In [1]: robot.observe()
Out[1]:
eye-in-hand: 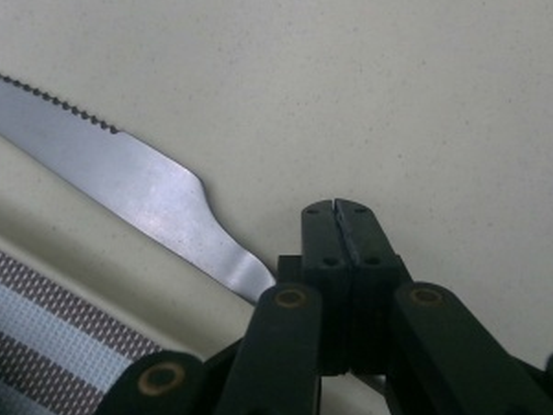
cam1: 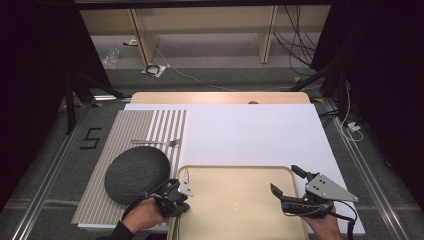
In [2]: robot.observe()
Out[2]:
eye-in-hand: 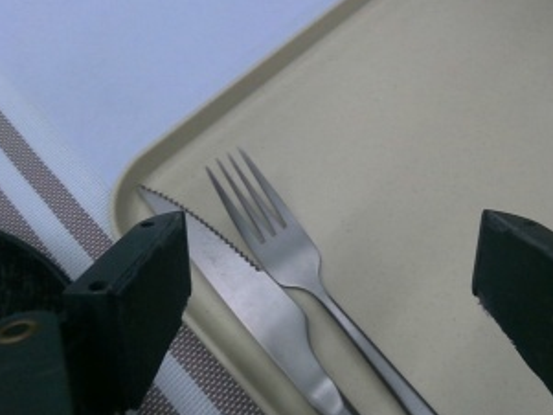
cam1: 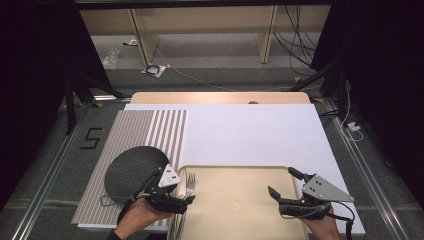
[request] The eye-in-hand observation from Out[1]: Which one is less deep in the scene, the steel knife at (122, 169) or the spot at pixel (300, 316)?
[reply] The spot at pixel (300, 316).
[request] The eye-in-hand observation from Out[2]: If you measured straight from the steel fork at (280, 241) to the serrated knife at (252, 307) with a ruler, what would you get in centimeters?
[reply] 3.1 cm.
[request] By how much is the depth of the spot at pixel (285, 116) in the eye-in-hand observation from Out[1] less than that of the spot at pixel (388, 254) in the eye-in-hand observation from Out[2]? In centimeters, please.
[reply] 5.4 cm.
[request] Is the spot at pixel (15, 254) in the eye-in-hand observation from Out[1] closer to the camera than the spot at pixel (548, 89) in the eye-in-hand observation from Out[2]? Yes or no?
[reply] Yes.
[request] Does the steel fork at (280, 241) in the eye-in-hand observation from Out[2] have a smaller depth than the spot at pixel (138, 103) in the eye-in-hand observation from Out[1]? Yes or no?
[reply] No.
